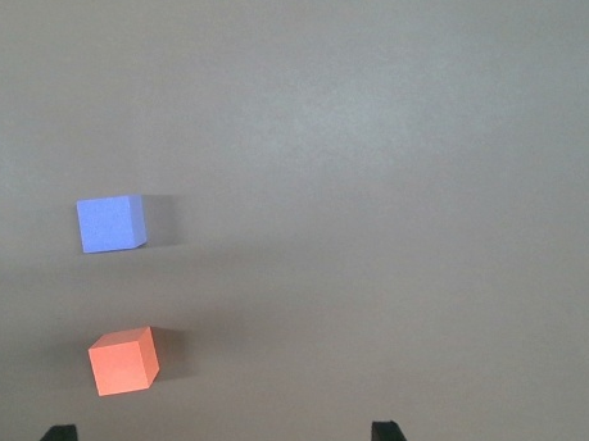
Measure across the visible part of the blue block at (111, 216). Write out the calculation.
Physical size ~ 5.8 cm
Opposite edges: (109, 198), (115, 249)
Apparent size = sqrt((115 - 109)**2 + (249 - 198)**2) = 51 px
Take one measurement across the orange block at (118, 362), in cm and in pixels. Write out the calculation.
Physical size ~ 7.5 cm
Opposite edges: (93, 368), (156, 355)
Apparent size = sqrt((156 - 93)**2 + (368 - 355)**2) = 64 px
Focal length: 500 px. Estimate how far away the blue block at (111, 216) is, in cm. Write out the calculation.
Depth = focal length * physical size / apparent size = 500 * 5.8 / 51 = 56.9 cm
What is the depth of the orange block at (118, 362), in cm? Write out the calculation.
Depth = focal length * physical size / apparent size = 500 * 7.5 / 64 = 58.6 cm
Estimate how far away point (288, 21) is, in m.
0.579
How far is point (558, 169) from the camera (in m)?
0.599
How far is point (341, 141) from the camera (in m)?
0.600
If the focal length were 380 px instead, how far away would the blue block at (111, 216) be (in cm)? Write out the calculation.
Depth = focal length * physical size / apparent size = 380 * 5.8 / 51 = 43.2 cm
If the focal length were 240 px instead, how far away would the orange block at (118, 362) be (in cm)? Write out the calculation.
Depth = focal length * physical size / apparent size = 240 * 7.5 / 64 = 28.1 cm
